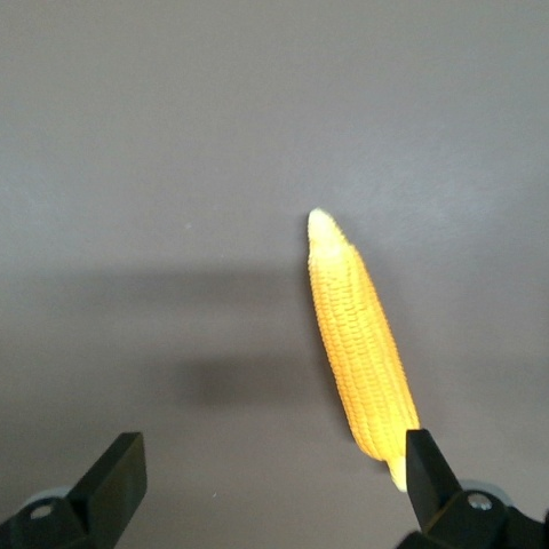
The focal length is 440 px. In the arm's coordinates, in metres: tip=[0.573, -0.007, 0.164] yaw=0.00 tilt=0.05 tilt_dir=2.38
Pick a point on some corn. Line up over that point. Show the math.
Corn: at (357, 337)
Going straight down, the gripper lands at: (298, 337)
Offset right in the image ≈ 0.042 m
Offset up in the image ≈ 0.008 m
Image right, in the arm's axes = (cos(yaw), sin(yaw)) = (cos(0.00), sin(0.00)) = (1.000, 0.000)
Image up, in the arm's axes = (-sin(yaw), cos(yaw)) = (0.000, 1.000)
Move = offset right * image right + offset up * image up = 0.042 * (1.000, 0.000) + 0.008 * (0.000, 1.000) = (0.042, 0.008) m
Goal = tip + move = (0.573, -0.007) + (0.042, 0.008) = (0.615, 0.001) m
Distance to move = sqrt(0.042^2 + 0.008^2) = 0.043 m
Lined up before moving (within 0.02 m)? 0.043 >= 0.02, so no
